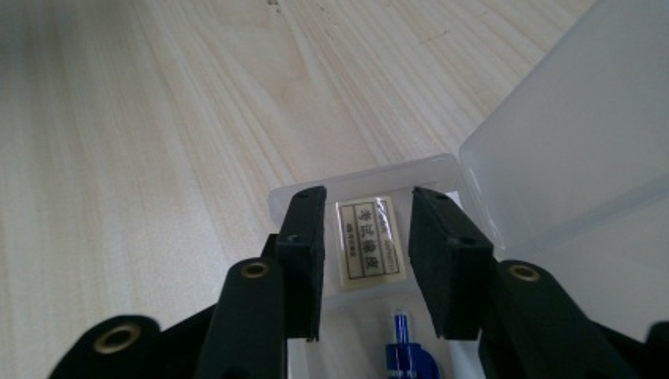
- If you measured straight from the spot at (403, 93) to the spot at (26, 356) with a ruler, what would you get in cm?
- 18.7 cm
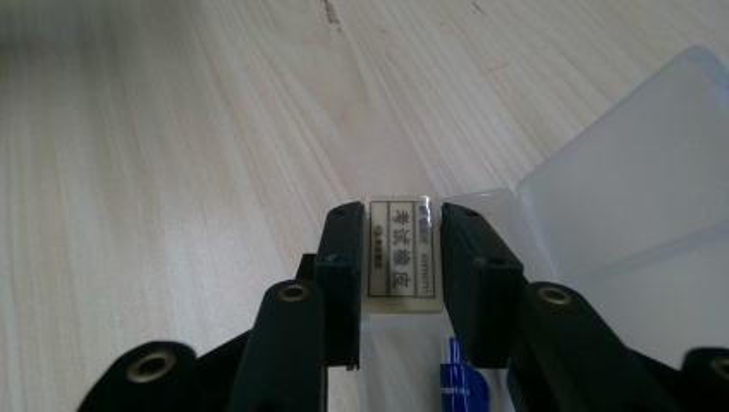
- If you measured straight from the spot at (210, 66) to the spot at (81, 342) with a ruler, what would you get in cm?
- 14.5 cm
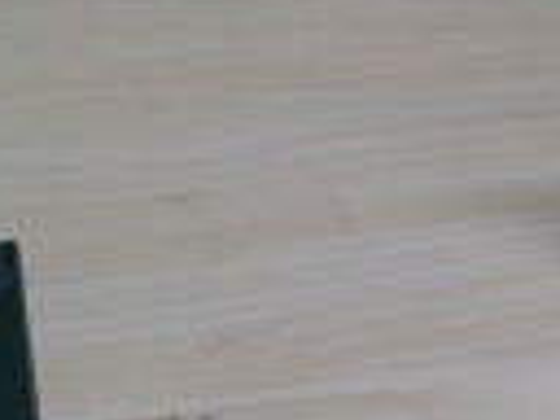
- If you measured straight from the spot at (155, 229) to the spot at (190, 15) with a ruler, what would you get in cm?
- 14.1 cm
